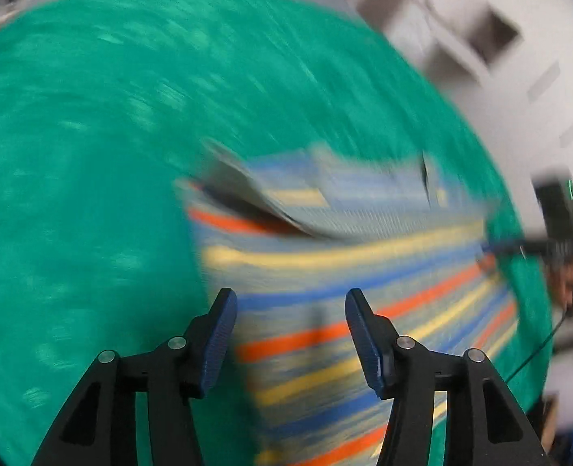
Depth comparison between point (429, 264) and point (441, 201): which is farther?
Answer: Point (441, 201).
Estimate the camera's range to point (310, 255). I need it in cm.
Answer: Around 16.3 cm.
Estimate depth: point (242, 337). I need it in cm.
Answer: Around 12.9 cm.
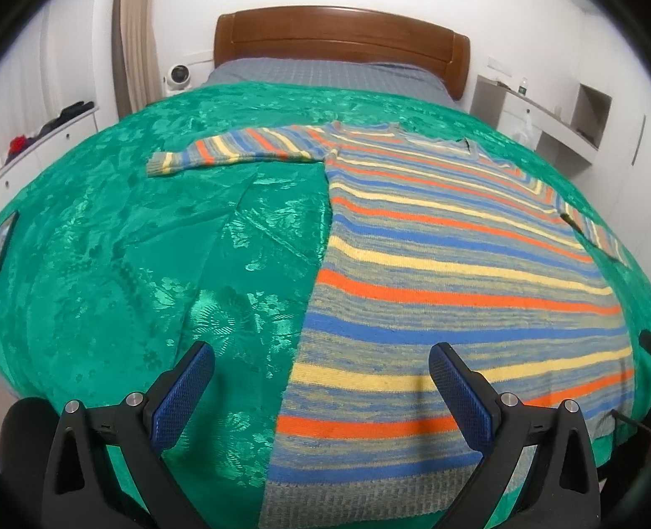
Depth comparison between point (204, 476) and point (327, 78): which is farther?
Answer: Point (327, 78).
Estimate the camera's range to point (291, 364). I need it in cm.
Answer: Around 12.1 cm.
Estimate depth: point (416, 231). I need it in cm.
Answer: Around 19.1 cm.
